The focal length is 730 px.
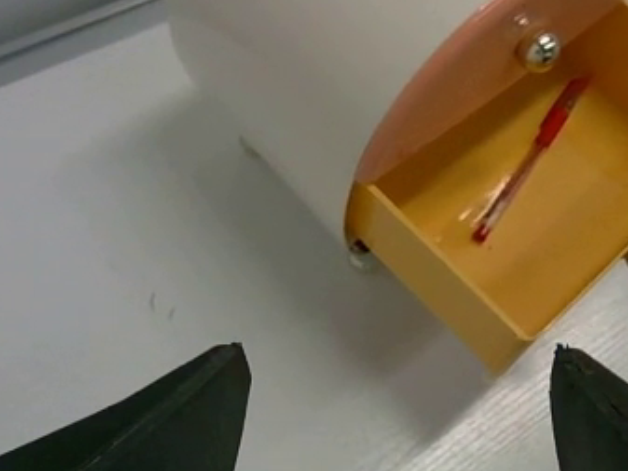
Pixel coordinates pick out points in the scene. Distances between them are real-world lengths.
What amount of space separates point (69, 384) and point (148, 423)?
1.415ft

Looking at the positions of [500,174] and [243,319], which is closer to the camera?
[500,174]

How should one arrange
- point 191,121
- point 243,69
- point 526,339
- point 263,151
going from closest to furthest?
1. point 526,339
2. point 243,69
3. point 263,151
4. point 191,121

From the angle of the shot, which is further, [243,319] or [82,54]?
[82,54]

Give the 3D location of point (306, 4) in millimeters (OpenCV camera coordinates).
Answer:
(-3, -112, 363)

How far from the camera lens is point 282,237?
1.813ft

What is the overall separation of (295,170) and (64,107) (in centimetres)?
26.0

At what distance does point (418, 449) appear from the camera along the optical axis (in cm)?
48.4

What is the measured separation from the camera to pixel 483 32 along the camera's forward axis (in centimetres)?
33.3

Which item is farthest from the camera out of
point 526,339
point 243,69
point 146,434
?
point 243,69

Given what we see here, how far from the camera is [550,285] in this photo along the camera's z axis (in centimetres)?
42.7

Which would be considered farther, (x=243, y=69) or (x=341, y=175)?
(x=243, y=69)

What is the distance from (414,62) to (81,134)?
33.9cm

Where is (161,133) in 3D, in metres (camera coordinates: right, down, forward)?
(-0.115, -0.078, 0.591)

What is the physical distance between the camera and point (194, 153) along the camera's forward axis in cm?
58.3

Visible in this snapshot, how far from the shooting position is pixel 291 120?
394 mm

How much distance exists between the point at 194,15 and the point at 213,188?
17.0cm

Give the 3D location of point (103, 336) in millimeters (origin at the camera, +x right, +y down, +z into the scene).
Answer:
(-142, 69, 521)

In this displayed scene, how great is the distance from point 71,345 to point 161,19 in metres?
0.29

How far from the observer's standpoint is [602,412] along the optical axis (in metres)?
0.10

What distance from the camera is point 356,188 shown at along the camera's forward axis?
0.38 m

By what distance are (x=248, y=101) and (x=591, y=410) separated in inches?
13.46

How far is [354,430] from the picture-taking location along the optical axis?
1.610 ft
